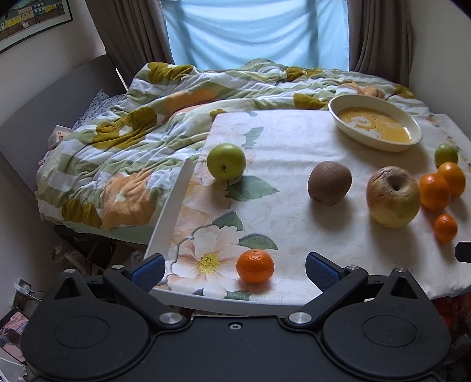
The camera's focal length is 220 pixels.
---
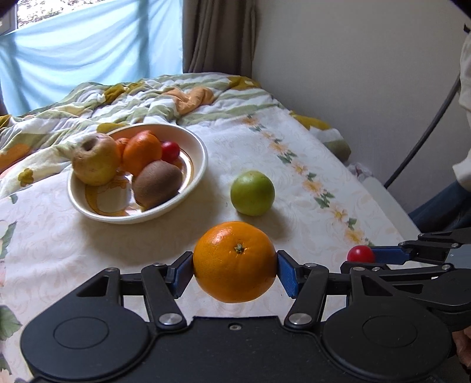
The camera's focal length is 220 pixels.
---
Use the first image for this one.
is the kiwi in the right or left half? Right.
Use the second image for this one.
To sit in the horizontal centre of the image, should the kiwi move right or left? Right.
